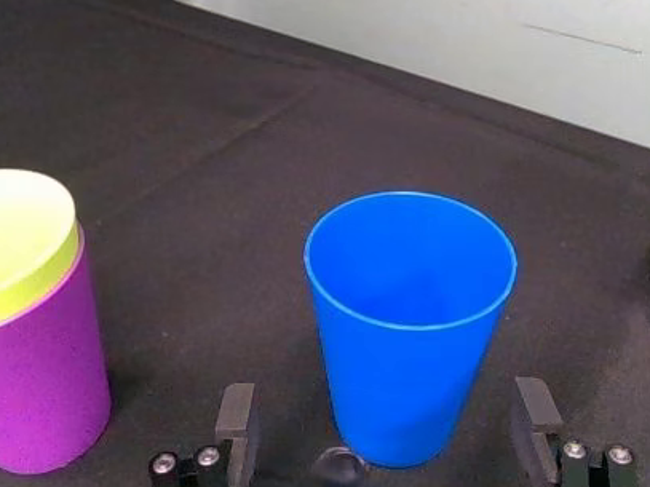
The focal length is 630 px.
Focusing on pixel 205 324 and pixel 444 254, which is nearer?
pixel 444 254

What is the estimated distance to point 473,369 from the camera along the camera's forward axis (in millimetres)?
195

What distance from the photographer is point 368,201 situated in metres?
0.211

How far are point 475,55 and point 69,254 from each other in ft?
2.033

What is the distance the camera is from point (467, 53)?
715 mm

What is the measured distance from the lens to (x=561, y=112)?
0.677 metres

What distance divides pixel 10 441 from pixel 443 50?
649 mm

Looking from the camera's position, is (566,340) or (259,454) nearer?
(259,454)

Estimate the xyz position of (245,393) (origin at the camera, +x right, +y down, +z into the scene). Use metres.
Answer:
(-0.021, 0.040, 0.173)

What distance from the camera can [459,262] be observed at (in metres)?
0.218

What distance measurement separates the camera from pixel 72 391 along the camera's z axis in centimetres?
20.9

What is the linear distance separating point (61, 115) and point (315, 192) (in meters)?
0.195

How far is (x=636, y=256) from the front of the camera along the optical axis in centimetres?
30.7

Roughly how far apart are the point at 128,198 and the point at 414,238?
7.54 inches

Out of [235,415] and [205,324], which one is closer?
[235,415]

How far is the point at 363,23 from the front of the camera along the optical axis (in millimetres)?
788

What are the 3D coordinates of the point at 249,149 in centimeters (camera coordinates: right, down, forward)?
(-4.6, -5.8, 38.7)
